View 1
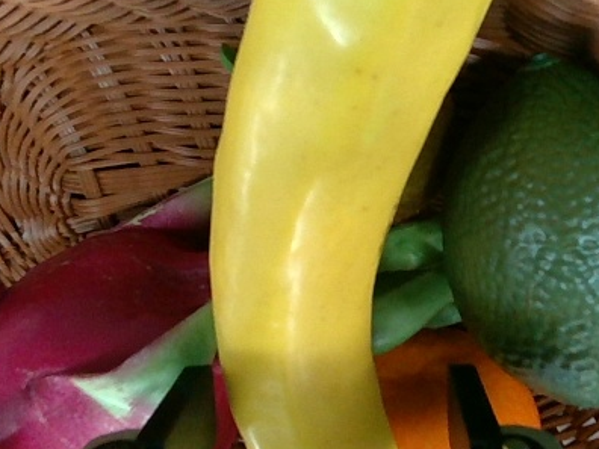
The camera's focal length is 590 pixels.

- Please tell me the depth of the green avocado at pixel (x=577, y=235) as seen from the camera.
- Around 11.9 cm.
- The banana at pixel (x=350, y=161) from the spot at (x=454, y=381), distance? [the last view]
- Around 7.1 cm.
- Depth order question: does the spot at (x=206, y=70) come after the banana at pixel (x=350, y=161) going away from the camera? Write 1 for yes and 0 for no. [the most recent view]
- 1
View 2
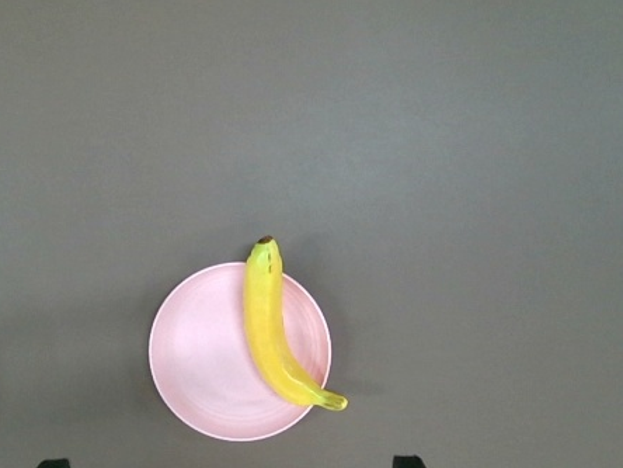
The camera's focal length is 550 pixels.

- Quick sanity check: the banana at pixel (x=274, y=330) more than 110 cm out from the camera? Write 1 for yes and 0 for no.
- 0
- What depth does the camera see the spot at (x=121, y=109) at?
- Around 58.2 cm.
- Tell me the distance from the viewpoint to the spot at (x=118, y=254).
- Around 58.7 cm.
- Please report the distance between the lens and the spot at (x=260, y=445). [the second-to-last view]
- Around 14.1 cm.
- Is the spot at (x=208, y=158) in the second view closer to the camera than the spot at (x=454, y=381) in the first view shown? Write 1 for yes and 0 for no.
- 0
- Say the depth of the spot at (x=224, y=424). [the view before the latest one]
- Around 17.9 cm.
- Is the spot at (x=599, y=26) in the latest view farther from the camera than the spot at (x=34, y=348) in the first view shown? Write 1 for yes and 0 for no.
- 1
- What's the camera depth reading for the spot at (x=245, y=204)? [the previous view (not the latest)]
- Around 11.4 cm.
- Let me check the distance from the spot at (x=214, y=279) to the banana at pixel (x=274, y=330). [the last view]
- Around 8.8 cm.
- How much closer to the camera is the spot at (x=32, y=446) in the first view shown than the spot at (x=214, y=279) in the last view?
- 40.5 cm.
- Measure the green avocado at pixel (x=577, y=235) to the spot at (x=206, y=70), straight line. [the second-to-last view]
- Around 14.9 cm.
